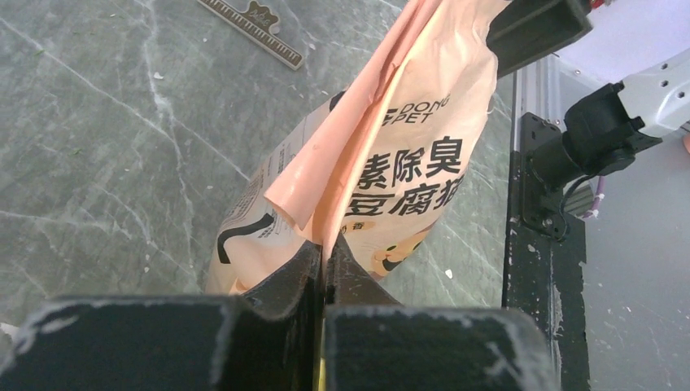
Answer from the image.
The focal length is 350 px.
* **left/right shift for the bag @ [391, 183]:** 2.6cm right
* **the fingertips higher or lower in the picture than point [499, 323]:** higher
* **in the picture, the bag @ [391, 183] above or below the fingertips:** above
